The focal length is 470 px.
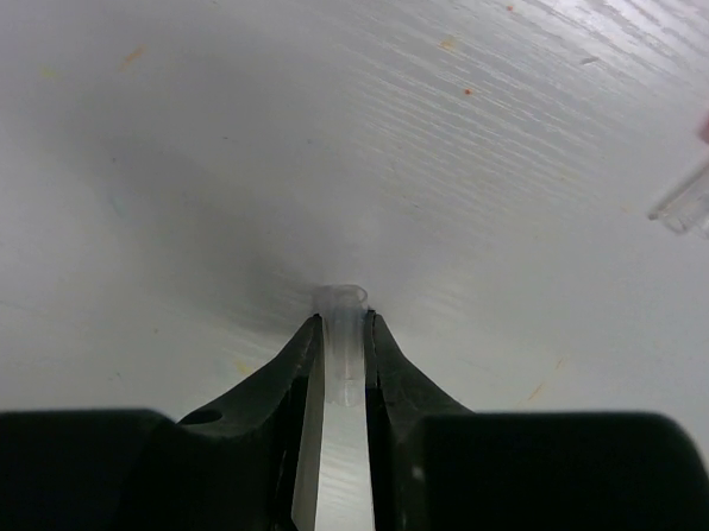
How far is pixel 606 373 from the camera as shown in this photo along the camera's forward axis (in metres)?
0.16

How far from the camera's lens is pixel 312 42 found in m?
0.12

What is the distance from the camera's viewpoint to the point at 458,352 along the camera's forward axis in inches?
6.14

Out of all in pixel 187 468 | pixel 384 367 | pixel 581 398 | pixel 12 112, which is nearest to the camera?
pixel 187 468

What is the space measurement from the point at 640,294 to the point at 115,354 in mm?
170

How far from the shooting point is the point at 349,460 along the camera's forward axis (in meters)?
0.17

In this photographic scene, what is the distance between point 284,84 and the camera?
119mm

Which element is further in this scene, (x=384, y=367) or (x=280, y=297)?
(x=280, y=297)

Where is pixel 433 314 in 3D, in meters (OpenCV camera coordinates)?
(0.025, 0.015, 0.149)

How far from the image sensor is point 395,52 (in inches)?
4.59

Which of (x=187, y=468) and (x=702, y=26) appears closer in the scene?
(x=187, y=468)

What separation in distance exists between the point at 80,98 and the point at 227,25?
4.2 centimetres

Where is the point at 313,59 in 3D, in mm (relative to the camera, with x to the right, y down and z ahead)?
(-10, -51, 117)

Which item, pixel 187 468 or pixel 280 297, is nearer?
pixel 187 468

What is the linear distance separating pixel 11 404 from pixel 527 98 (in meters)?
0.19

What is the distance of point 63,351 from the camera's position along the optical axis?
150mm

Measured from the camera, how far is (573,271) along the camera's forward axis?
145 mm

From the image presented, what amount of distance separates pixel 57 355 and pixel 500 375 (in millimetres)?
146

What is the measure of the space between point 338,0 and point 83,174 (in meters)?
0.08

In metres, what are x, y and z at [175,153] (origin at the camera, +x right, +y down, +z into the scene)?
(-0.048, -0.030, 0.125)

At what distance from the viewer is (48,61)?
11.5cm

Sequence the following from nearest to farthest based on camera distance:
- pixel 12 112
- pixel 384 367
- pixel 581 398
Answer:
pixel 384 367 < pixel 12 112 < pixel 581 398

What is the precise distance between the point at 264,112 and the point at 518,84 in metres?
0.07
